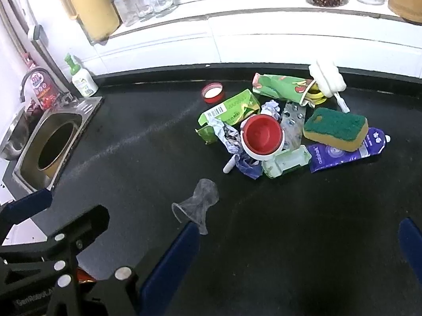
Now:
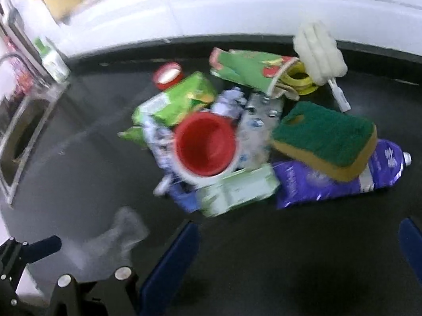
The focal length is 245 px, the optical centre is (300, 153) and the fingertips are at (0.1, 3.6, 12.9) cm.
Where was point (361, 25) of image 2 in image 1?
[353, 56]
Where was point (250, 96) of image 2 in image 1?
[285, 105]
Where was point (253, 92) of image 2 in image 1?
[287, 103]
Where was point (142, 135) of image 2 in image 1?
[213, 131]
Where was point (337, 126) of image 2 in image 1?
[343, 120]
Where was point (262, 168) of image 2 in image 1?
[299, 149]
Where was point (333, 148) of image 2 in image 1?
[343, 132]
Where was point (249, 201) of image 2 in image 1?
[293, 168]
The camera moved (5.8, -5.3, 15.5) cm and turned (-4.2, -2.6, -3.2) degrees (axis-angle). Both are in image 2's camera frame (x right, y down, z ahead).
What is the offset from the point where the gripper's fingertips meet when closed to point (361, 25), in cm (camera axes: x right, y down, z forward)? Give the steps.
In image 1: (353, 56)
Lens distortion: too large to triangulate
Depth ~ 28.4 cm
Right of the camera ~ 8.0 cm
Down from the camera ~ -16.8 cm
From the fingertips = (right, down, depth) - fingertips = (8.0, -16.8, 28.4) - (0.1, 3.6, 12.9) = (7.9, -20.4, 15.5) cm
Between the fingers? no
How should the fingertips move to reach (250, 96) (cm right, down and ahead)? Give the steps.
In image 1: (285, 105)
Lens distortion: small
With the camera's turn undone = (285, 105) rotated by (4.2, 2.6, 3.2) degrees = (299, 86)
Disparity in x = 299 - 250 = 49 px
Pixels from centre = 299 - 300 = -1 px
Depth = (focal length * move right - pixels from centre * move ahead) / disparity = (245 * 5.8 - (-1) * 15.5) / 49 = (1421 - (-15.5)) / 49 = 1436.5 / 49 = 29.3 cm
Right of the camera ~ -6.1 cm
Down from the camera ~ -7.1 cm
From the fingertips = (right, down, depth) - fingertips = (-6.1, -7.1, 29.3) - (0.1, 3.6, 12.9) = (-6.2, -10.7, 16.4) cm
Between the fingers? no
